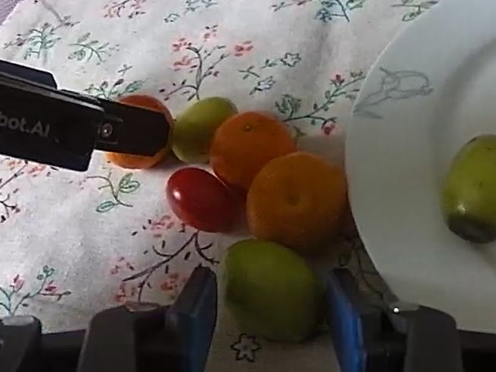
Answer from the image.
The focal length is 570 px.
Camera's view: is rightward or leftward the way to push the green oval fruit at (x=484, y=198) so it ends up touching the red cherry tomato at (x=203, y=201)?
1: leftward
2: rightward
1
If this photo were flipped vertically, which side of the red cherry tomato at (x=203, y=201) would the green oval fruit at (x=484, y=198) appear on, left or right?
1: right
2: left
1
